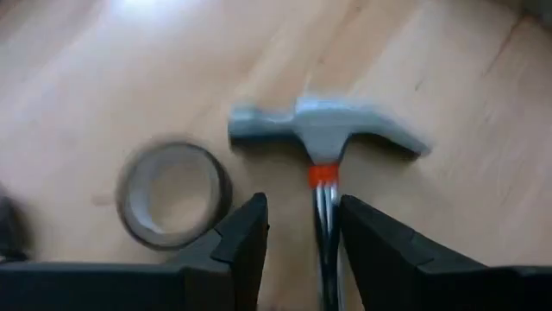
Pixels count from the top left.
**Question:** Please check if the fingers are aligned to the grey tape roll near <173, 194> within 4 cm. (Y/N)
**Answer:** N

